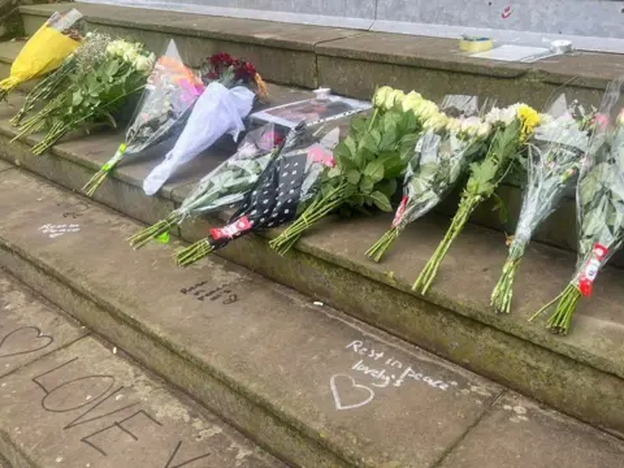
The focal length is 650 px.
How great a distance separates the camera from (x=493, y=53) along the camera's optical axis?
330cm

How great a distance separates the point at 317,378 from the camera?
2.24m

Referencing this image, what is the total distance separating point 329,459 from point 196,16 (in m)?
4.18

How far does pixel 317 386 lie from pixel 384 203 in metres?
0.83

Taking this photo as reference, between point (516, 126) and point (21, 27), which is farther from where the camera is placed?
point (21, 27)

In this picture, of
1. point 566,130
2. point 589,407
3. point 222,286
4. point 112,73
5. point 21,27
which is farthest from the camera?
point 21,27

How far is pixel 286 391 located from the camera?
7.20 ft

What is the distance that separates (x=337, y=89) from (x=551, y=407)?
92.0 inches

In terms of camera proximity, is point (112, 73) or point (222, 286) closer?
point (222, 286)

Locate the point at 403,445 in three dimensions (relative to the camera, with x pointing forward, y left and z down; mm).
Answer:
(1939, -274, 632)

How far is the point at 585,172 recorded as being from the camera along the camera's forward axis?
2183mm

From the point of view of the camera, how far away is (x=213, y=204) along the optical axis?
2.89m

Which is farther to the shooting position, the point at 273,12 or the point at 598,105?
the point at 273,12

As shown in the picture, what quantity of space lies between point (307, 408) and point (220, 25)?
11.0 ft

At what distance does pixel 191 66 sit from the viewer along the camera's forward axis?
15.3ft

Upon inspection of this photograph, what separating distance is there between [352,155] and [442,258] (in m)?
0.58

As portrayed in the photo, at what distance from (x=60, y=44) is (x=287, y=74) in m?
1.67

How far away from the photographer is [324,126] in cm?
320

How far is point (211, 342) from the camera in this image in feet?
8.11

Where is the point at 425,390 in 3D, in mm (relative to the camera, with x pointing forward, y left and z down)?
(2158, -380, 523)

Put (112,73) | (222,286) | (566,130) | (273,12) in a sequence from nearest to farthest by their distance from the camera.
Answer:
(566,130) → (222,286) → (112,73) → (273,12)

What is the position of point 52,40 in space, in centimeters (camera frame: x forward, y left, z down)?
(454, 178, -132)

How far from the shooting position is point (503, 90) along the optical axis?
118 inches
